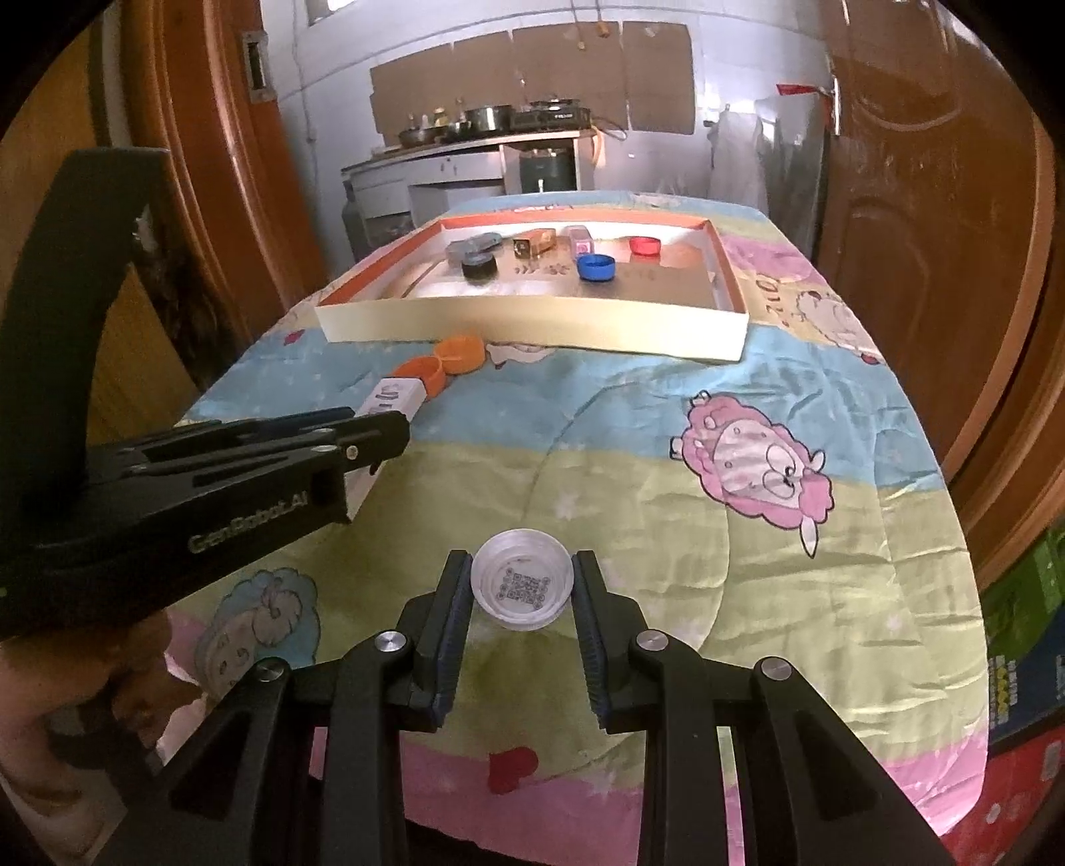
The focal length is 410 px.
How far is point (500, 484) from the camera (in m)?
0.173
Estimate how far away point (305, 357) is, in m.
0.282
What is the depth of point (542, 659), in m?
0.120
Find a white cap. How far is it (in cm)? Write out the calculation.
Position in the image: (523, 569)
Opposite edges: (522, 529), (522, 630)
Apparent size = 630 - 529 = 101 px
Real size ≈ 3.1 cm
Depth = focal length × real size / apparent size = 410 × 3.1 / 101 = 12.6 cm
